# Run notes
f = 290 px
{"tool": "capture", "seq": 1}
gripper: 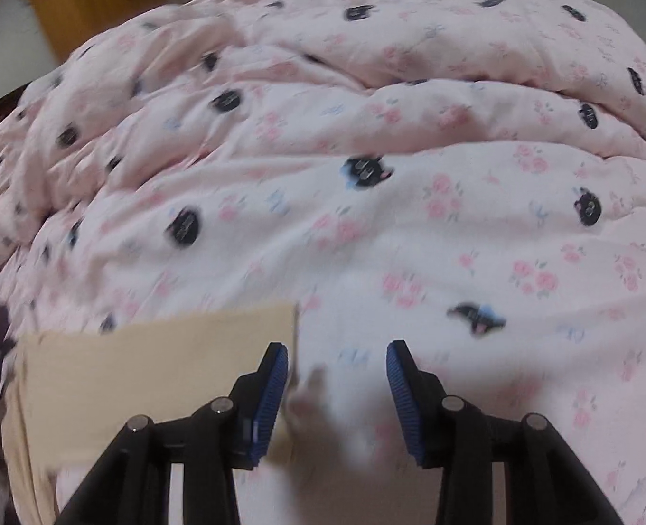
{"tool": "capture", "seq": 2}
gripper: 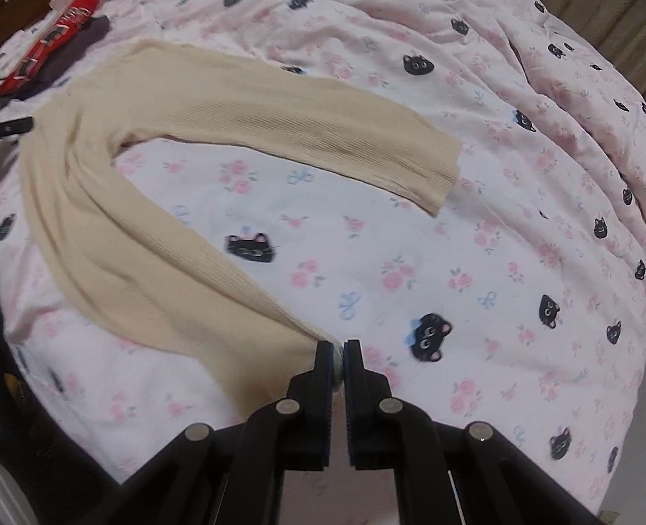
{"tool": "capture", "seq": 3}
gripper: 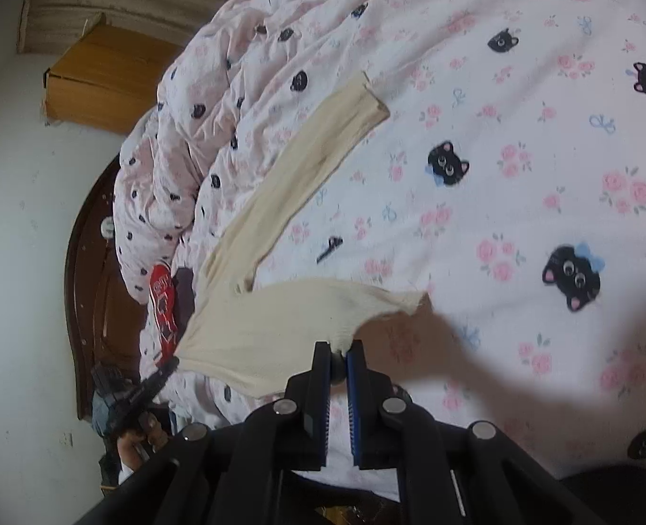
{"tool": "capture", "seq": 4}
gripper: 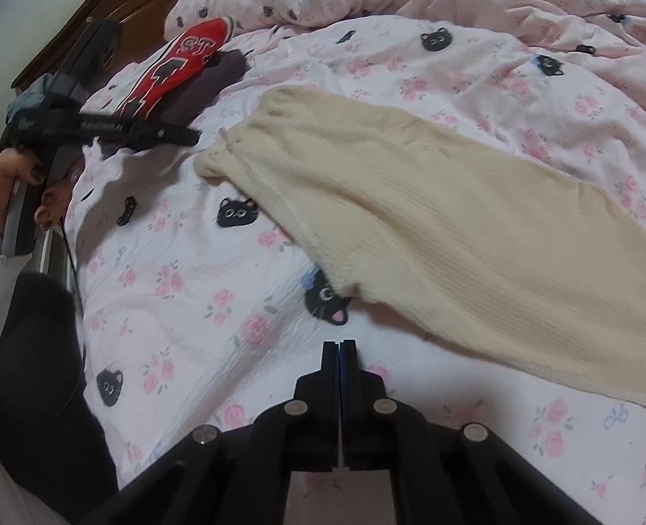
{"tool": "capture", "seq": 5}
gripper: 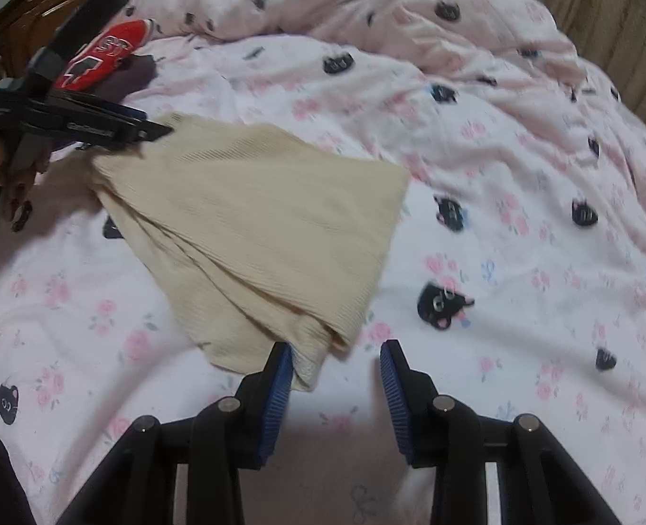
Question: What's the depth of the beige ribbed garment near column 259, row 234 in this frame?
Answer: 149 mm

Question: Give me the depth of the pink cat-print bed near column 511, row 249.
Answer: 180 mm

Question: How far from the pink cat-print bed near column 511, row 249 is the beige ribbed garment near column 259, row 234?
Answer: 172 mm

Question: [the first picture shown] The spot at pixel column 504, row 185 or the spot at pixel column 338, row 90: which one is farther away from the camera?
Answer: the spot at pixel column 338, row 90

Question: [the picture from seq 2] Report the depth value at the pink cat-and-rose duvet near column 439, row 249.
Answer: 210 mm

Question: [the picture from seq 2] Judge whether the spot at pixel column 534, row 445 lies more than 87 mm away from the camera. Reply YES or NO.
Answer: YES

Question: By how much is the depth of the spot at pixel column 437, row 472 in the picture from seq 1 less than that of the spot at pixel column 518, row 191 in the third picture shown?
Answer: 31 mm

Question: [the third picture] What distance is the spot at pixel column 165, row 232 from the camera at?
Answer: 835 mm

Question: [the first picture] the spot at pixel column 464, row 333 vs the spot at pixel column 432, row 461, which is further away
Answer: the spot at pixel column 464, row 333

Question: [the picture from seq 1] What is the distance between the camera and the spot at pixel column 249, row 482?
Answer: 127 mm

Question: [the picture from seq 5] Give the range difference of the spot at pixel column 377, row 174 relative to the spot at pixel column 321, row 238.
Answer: 37 mm

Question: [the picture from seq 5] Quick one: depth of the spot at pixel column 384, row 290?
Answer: 151 mm

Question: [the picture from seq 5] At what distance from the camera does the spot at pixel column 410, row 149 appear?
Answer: 219 mm

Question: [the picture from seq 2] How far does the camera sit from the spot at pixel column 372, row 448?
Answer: 63 mm

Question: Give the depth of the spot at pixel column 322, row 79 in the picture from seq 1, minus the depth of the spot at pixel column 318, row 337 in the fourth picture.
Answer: 106 mm

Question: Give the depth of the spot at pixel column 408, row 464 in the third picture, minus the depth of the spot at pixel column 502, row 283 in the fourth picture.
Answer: -61 mm

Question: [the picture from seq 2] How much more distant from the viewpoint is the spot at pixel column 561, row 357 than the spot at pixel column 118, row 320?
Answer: 32 mm

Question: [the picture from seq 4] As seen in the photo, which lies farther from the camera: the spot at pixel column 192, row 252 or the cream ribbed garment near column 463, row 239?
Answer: the spot at pixel column 192, row 252

